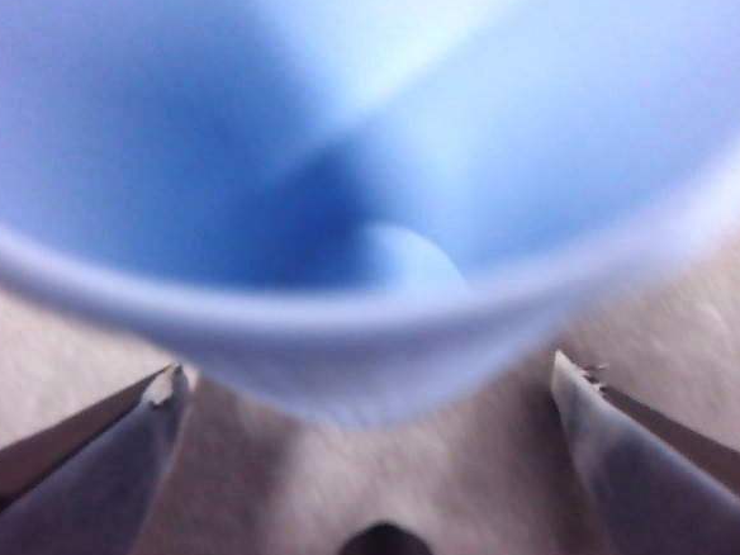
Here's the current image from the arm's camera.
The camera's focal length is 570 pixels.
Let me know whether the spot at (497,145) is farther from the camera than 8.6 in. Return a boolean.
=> false
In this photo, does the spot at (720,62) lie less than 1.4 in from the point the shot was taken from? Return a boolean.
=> false
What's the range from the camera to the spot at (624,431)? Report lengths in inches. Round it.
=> 4 in or so.
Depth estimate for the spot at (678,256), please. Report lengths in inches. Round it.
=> I'd say 6 in.
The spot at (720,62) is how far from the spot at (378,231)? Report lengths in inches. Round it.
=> The distance is about 4 in.
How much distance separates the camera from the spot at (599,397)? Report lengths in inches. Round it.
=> Roughly 4 in from the viewpoint.
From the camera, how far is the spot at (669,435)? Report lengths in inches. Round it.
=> 4 in.
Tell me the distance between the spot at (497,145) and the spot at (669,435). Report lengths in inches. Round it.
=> My estimate is 2 in.
